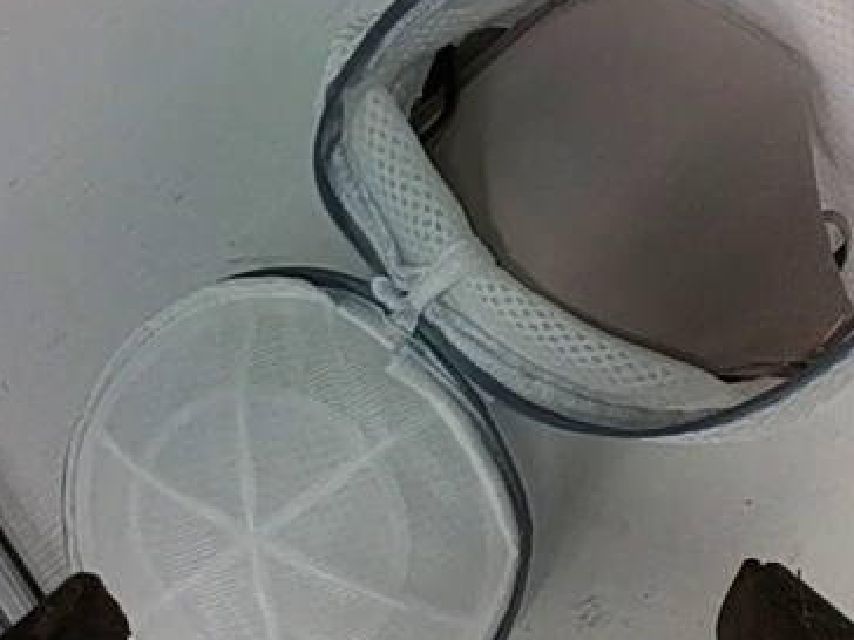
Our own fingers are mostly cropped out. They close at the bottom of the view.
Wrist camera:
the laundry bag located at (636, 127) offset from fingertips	right by 6.1 centimeters, up by 1.0 centimeters, forward by 15.5 centimeters
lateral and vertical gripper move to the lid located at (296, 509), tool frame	left by 3.8 centimeters, down by 8.6 centimeters
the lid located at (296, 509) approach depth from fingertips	10.0 centimeters
